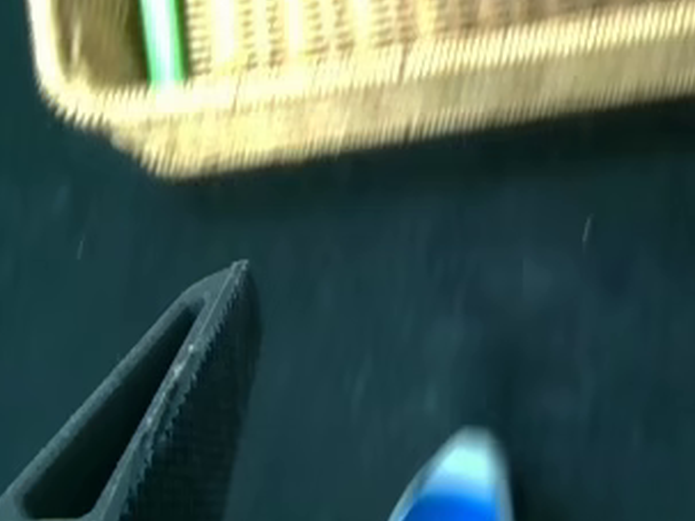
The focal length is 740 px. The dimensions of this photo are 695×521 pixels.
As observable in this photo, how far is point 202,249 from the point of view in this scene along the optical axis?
0.341 meters

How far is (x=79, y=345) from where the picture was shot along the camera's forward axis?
34.4 cm

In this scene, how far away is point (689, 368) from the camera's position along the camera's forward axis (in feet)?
0.947

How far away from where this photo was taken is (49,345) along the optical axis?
0.347m

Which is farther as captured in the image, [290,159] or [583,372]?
[290,159]

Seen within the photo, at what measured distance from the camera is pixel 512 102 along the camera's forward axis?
0.304 m

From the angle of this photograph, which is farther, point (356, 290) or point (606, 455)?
point (356, 290)

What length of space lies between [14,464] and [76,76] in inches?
6.61

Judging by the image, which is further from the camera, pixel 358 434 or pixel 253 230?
pixel 253 230

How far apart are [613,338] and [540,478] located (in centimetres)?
6.6

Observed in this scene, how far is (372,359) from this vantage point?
317mm

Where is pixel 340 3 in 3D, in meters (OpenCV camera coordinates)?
(-0.001, -0.114, 0.342)

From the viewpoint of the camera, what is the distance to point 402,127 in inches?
12.65

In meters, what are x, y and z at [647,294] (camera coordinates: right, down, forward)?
(0.127, 0.014, 0.297)

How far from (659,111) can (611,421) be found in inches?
5.36

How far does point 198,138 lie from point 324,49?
0.232 ft

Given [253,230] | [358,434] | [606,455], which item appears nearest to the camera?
[606,455]

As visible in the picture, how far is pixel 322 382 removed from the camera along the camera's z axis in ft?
1.048

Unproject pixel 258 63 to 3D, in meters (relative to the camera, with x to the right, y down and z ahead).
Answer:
(-0.038, -0.087, 0.346)

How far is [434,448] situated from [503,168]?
12.4 centimetres

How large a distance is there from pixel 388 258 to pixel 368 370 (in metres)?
0.049

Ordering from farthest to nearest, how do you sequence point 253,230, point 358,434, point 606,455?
point 253,230
point 358,434
point 606,455

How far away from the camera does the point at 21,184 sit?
14.32 inches
